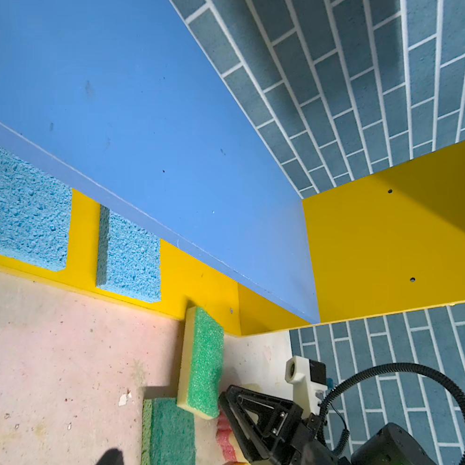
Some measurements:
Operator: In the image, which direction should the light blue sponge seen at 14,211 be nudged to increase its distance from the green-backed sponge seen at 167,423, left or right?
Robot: Left.
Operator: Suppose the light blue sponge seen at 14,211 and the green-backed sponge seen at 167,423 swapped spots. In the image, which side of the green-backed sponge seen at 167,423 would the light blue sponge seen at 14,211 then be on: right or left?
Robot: Right.
